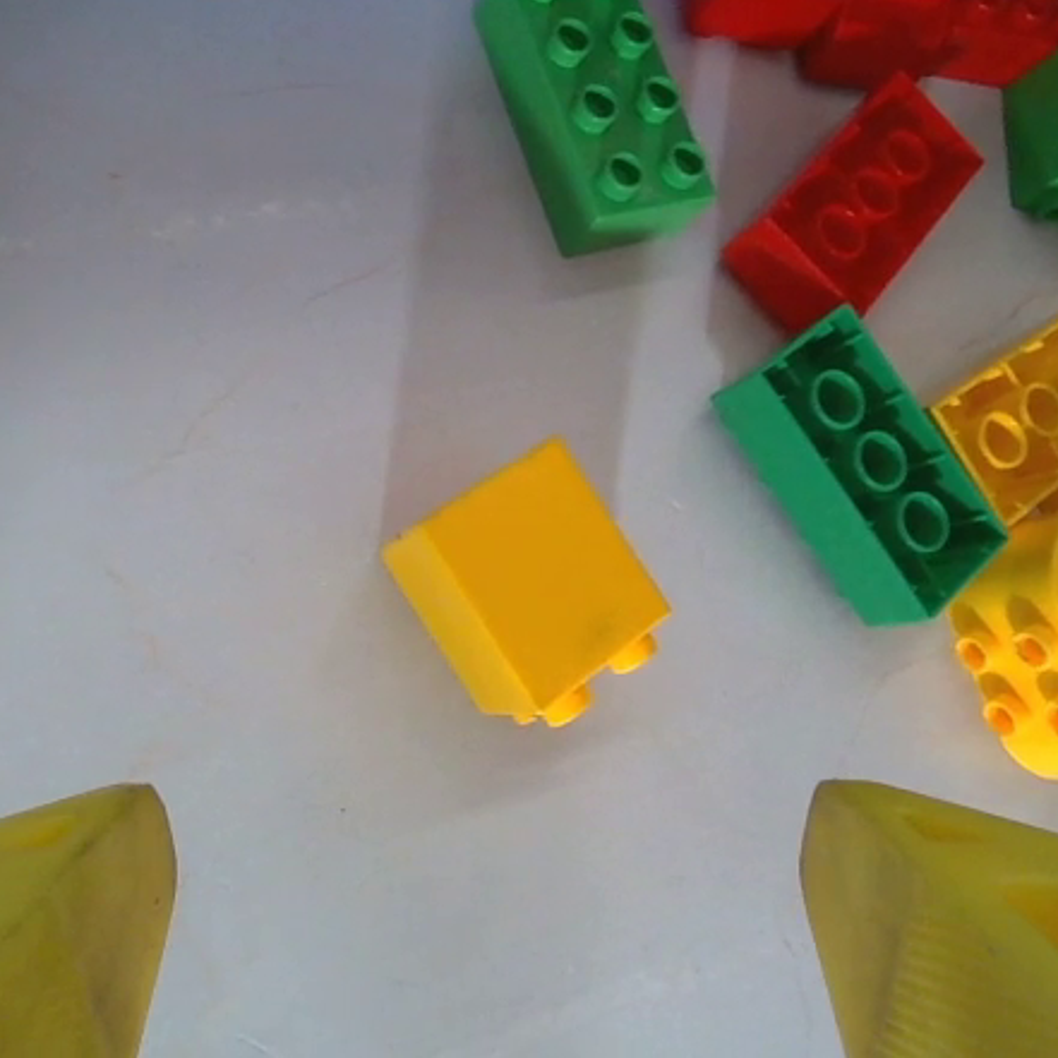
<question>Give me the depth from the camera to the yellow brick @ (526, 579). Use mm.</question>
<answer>160 mm</answer>
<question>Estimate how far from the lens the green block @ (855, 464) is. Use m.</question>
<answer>0.198 m</answer>
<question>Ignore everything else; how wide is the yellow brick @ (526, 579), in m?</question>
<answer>0.040 m</answer>
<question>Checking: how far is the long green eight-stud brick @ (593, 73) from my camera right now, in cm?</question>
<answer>20.3 cm</answer>
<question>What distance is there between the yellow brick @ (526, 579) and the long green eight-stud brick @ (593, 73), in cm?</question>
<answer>11.4 cm</answer>
